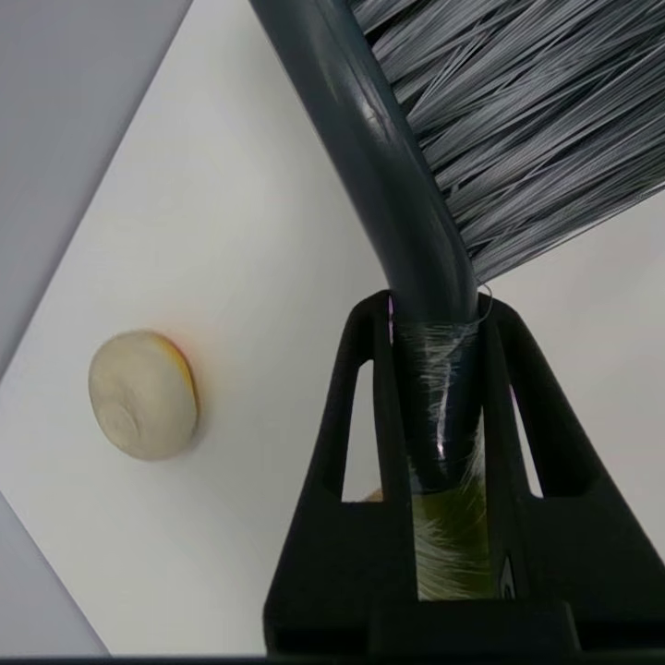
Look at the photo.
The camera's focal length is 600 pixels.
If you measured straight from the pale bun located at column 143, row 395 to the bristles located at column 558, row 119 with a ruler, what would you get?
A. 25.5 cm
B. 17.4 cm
A.
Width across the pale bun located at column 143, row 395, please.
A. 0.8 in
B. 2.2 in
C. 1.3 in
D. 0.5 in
B.
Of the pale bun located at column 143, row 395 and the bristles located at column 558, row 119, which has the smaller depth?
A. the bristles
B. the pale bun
A.
